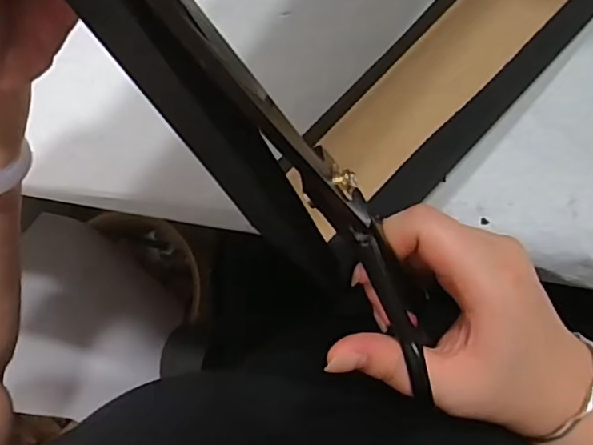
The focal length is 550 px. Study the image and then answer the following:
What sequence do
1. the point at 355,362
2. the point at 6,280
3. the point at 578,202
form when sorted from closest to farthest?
the point at 355,362, the point at 6,280, the point at 578,202

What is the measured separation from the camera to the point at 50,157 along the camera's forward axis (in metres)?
0.443

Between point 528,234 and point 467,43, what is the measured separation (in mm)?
136

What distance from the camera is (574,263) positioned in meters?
0.378

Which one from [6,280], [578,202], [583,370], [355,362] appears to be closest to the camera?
[355,362]

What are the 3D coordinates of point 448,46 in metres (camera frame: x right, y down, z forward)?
(0.095, -0.111, 0.347)

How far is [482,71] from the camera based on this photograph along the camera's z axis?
0.328 metres

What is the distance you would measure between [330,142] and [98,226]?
2.311 ft

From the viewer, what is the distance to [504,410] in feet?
0.847

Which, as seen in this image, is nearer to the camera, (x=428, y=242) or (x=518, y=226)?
(x=428, y=242)

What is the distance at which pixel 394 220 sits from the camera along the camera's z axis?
0.262 meters

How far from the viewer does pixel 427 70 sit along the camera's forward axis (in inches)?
13.51

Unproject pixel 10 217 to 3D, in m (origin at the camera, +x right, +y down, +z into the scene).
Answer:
(-0.160, -0.003, 0.306)

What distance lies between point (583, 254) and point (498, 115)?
11.1 centimetres

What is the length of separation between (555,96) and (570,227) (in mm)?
91

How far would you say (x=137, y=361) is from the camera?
76.1 cm

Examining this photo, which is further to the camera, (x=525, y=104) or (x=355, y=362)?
(x=525, y=104)

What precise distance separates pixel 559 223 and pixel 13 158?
341 mm

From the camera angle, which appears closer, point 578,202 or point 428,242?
point 428,242

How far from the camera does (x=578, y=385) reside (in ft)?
0.904

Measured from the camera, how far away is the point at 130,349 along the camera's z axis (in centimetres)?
77.2

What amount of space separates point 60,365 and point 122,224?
0.295 metres

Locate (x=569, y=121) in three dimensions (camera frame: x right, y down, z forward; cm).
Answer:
(18.7, -6.9, 37.8)
